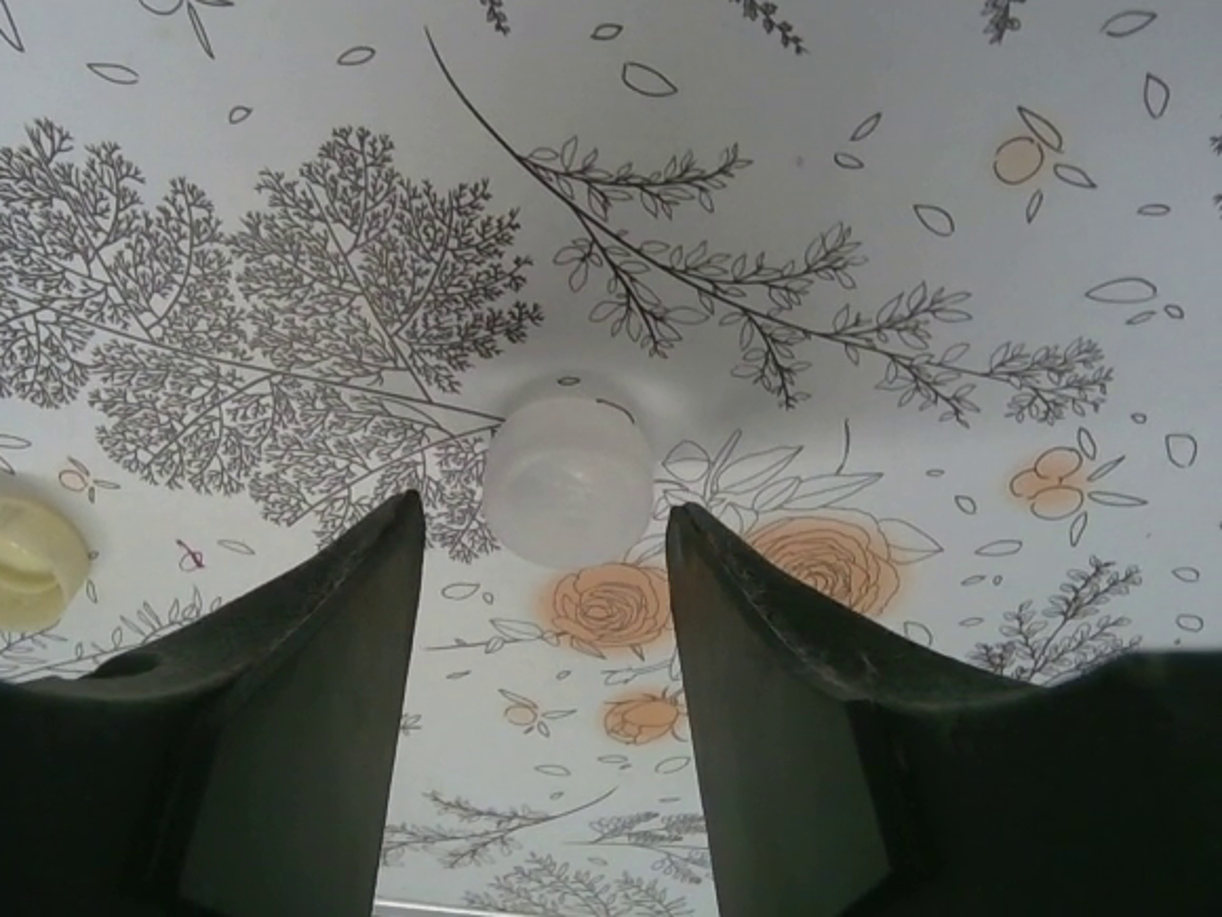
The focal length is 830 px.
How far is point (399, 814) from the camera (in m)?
0.231
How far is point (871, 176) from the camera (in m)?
0.129
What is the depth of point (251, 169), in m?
0.134
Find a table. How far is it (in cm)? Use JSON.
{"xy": [885, 159], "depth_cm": 12.8}
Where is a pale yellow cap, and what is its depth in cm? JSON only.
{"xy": [5, 553], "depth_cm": 17.8}
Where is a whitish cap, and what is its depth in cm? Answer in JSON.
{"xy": [569, 477], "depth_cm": 15.5}
